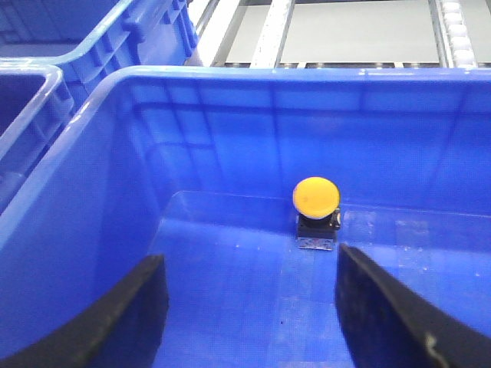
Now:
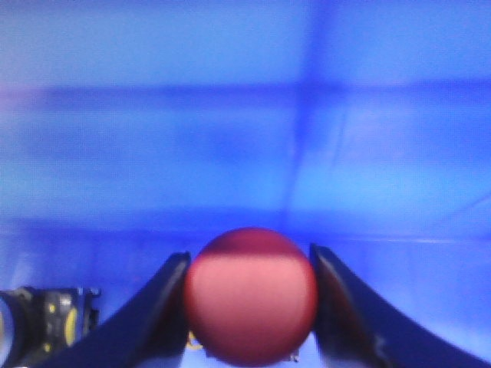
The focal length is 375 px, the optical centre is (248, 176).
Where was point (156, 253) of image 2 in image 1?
[368, 214]
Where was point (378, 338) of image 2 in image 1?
on the gripper
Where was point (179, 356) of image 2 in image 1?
on the gripper
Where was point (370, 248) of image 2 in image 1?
[477, 220]
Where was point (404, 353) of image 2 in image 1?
on the gripper
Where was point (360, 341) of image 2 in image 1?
on the gripper
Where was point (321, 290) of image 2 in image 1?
on the gripper
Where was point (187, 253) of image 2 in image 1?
on the gripper
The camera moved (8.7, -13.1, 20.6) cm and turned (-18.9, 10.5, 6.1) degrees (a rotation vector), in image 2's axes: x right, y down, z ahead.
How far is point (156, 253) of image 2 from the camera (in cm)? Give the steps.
In image 1: (368, 214)
Lens distortion: small
Corrected for the turn = (368, 214) rotated by (18.9, -10.5, -6.1) degrees = (294, 80)
Disparity in y = 80 - 253 = -173 px
Pixels from centre = 80 - 176 = -96 px
Depth = (focal length × move down - pixels from centre × move ahead) / disparity = (375 × (-13.1) - (-96) × 20.6) / (-173) = (-4912.5 - (-1977.6)) / (-173) = -2934.9 / (-173) = 17.0 cm
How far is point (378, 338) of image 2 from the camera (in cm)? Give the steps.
In image 1: it moves with the camera, so can't triangulate
Depth ≈ 6.9 cm
